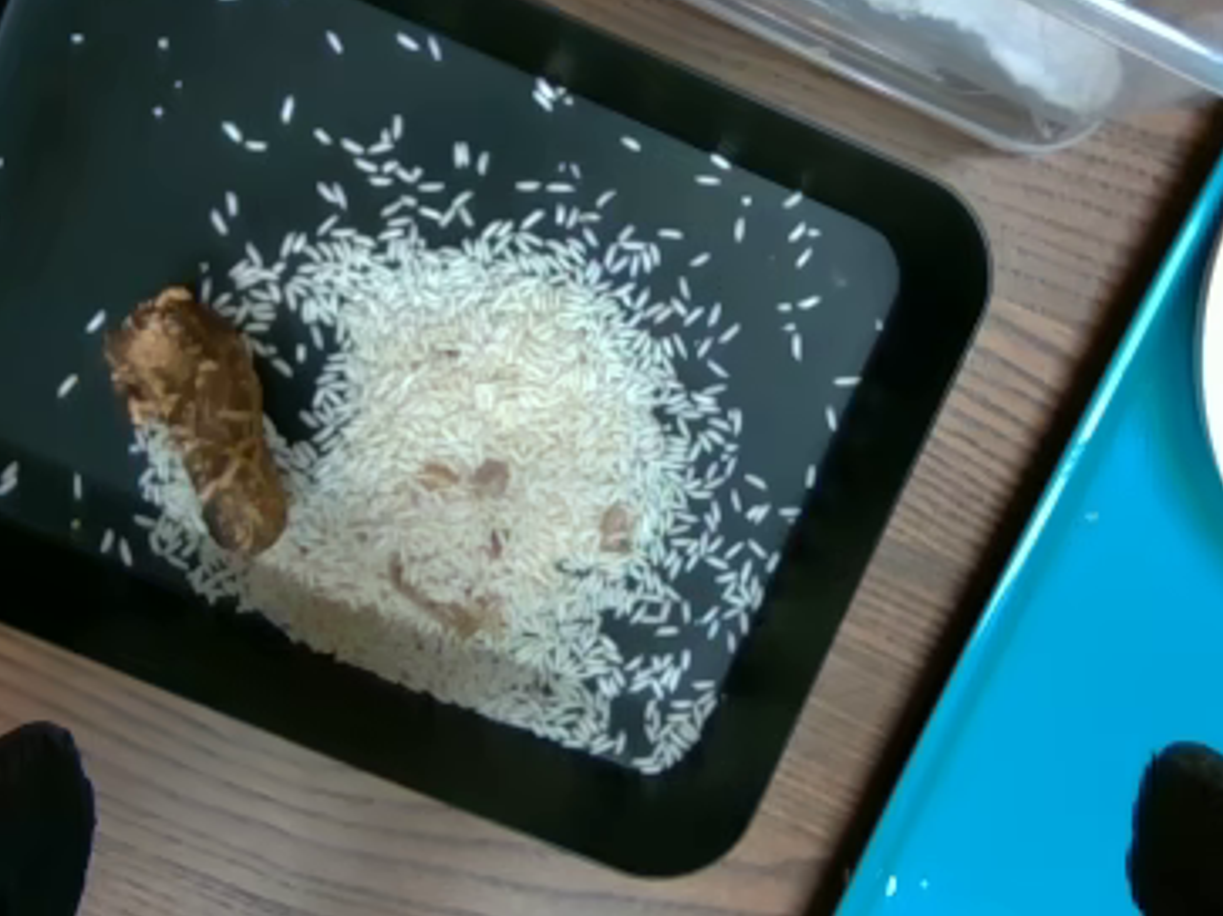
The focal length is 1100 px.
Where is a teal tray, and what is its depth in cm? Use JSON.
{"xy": [1147, 648], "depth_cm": 30.9}
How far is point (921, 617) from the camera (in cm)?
30.8
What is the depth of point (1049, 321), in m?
0.30
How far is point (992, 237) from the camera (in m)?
0.30
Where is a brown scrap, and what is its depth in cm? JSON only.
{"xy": [176, 348], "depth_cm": 27.0}
